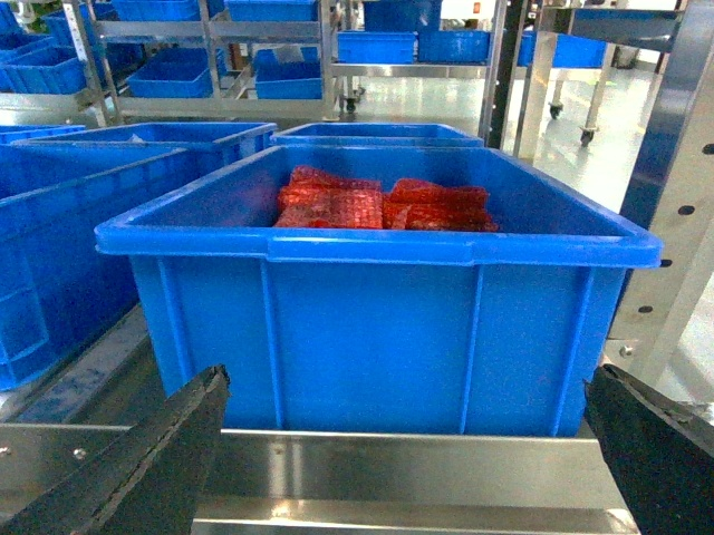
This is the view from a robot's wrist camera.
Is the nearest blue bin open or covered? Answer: Open
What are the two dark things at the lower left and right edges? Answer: They appear to be the fingers of the gripper.
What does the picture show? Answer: A blue bin holding dark red mesh-like items sits on a metal surface, with more blue bins and metal racks around it and two dark gripper fingers in the foreground.
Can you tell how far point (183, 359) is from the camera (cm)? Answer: 32.0 cm
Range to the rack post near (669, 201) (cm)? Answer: 36.5 cm
